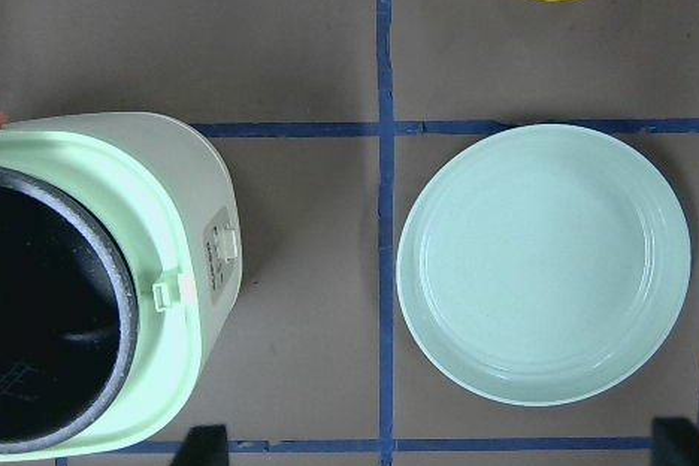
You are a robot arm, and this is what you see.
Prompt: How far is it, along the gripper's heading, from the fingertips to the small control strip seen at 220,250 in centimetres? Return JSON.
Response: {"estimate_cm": 22.8}

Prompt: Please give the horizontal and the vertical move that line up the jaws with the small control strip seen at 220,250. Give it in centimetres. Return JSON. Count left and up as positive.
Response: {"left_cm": 10.4, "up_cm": 0.1}

